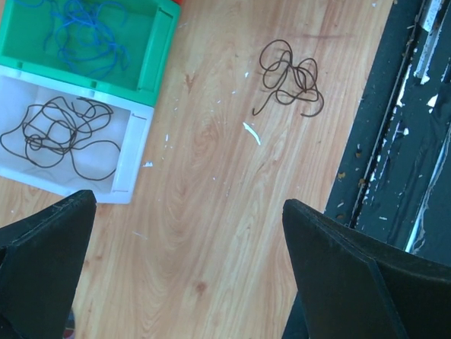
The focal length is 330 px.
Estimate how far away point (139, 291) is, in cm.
43.6
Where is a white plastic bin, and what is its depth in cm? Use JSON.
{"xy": [18, 89], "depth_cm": 39.4}
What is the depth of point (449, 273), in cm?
6.6
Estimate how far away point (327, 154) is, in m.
0.39
